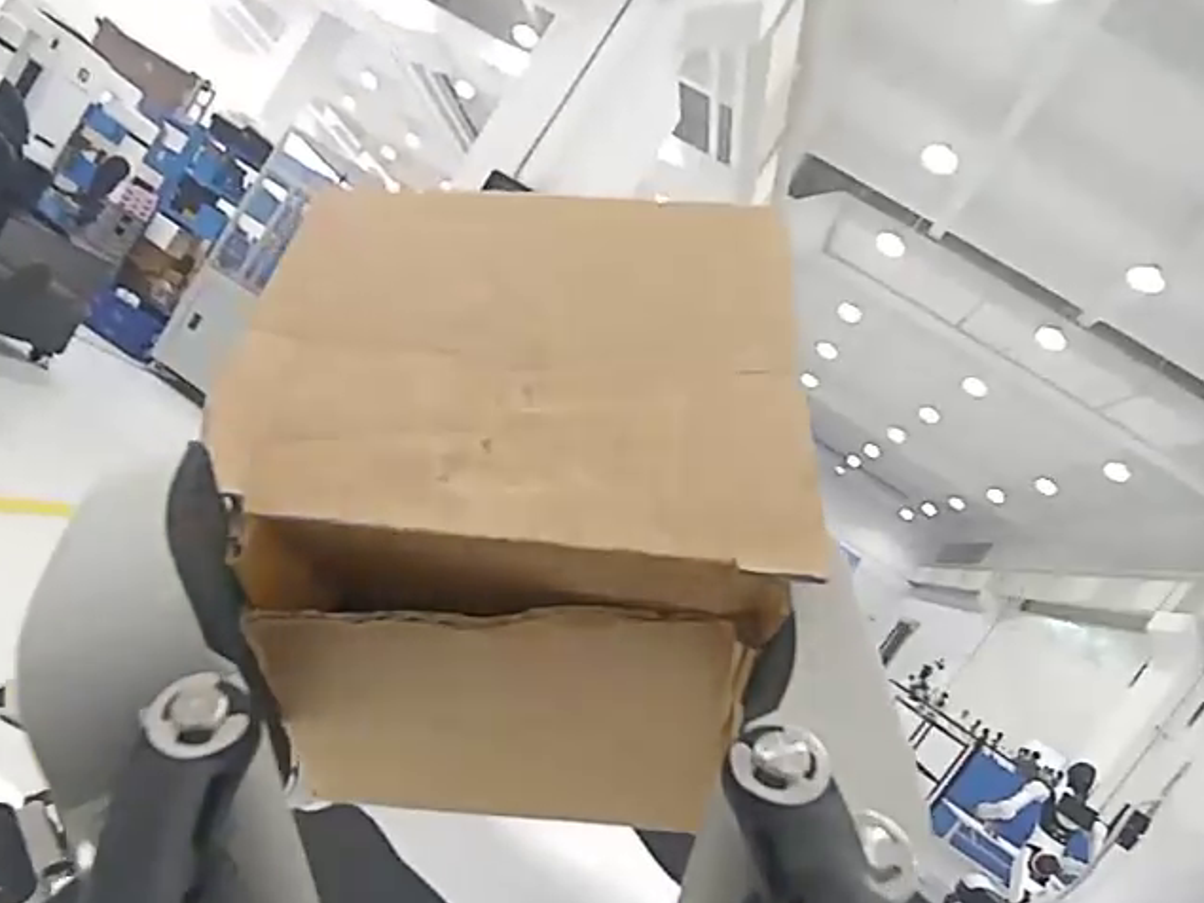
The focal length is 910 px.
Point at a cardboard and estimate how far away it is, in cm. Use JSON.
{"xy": [516, 461], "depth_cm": 11.3}
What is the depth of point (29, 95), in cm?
418.5
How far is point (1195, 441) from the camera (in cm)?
697.2
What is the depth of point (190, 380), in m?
6.46
